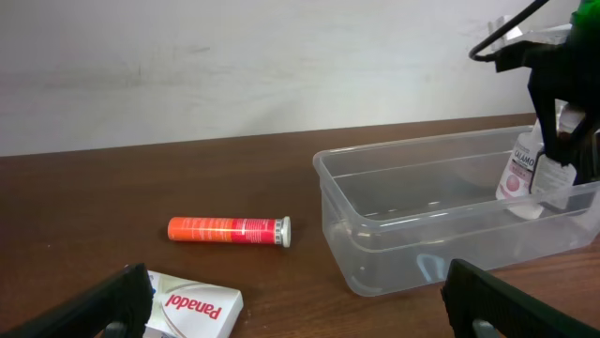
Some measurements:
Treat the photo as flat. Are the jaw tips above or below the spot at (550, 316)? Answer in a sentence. The jaw tips appear above the spot at (550, 316) in the photo.
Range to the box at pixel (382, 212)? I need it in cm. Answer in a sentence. The z-distance from the camera to the box at pixel (382, 212) is 39.6 cm.
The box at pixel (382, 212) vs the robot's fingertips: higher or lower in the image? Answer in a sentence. The box at pixel (382, 212) is higher in the image.
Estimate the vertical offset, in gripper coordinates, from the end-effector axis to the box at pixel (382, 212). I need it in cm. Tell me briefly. Shift 15.2 cm down.
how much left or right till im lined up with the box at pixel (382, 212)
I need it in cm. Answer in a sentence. The side offset from the fingertips to the box at pixel (382, 212) works out to 10.6 cm right.
